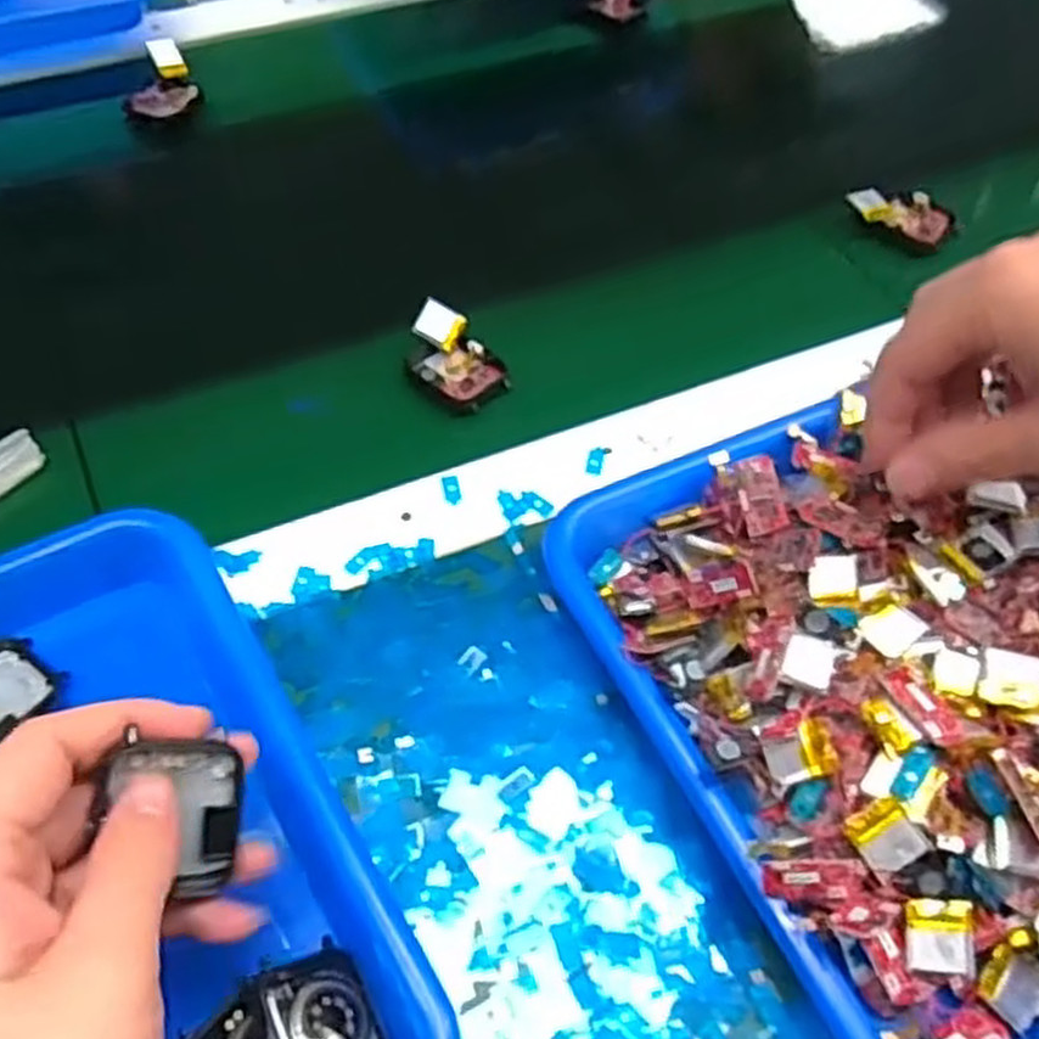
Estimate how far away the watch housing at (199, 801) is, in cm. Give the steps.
Opposite edges: (175, 738), (175, 906)
True size ≈ 4.5 cm
Apparent size = 906 − 738 = 168 px
Focal length ≈ 970 px
Depth = focal length × true size / apparent size = 970 × 4.5 / 168 = 26.0 cm
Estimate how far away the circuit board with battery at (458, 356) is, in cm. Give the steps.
Opposite edges: (424, 302), (500, 396)
True size ≈ 5.8 cm
Apparent size = √((500 − 424)² + (396 − 302)²) = 121 px
Depth = focal length × true size / apparent size = 970 × 5.8 / 121 = 46.5 cm
